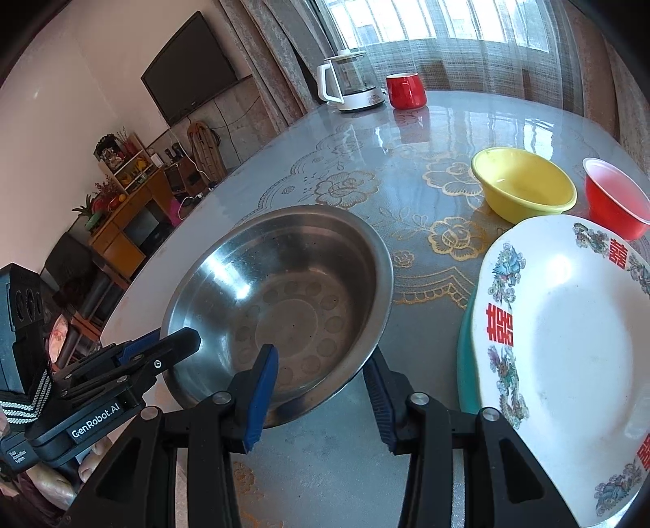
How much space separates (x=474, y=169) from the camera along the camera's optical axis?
0.18m

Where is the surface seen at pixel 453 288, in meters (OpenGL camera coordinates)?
(0.100, -0.004, -0.167)

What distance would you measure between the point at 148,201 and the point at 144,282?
2464mm

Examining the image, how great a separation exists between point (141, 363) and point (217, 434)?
9.1 cm

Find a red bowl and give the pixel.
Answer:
[614,199]

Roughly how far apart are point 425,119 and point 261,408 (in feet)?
1.75

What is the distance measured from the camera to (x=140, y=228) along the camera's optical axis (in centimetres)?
234.7

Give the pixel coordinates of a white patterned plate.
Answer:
[569, 345]

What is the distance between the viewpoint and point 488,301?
0.10 m

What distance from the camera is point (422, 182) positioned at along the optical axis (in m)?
0.26

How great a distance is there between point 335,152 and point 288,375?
0.37m

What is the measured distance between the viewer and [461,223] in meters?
0.20

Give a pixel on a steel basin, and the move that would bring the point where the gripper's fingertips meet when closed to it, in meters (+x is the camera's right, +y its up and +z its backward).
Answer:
(284, 293), offset (-0.028, 0.030, -0.067)

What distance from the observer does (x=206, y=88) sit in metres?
1.12

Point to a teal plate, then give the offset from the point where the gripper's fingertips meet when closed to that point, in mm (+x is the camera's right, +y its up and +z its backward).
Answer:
[465, 366], offset (82, -10, 10)

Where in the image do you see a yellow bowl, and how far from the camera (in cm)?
(524,187), 19.0 cm

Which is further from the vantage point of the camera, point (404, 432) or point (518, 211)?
point (518, 211)

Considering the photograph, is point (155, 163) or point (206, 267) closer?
point (206, 267)

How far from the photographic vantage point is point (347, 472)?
118 mm

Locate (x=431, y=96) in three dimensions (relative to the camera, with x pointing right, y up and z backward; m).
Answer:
(0.307, 0.516, -0.490)

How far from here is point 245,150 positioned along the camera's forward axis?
1507 mm

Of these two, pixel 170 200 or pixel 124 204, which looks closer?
pixel 124 204
